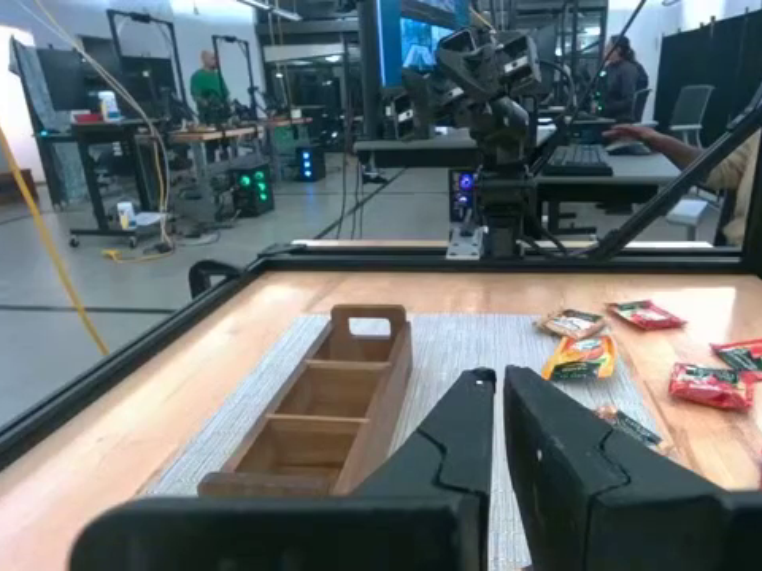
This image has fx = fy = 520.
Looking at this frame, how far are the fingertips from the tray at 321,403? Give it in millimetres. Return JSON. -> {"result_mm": 319}
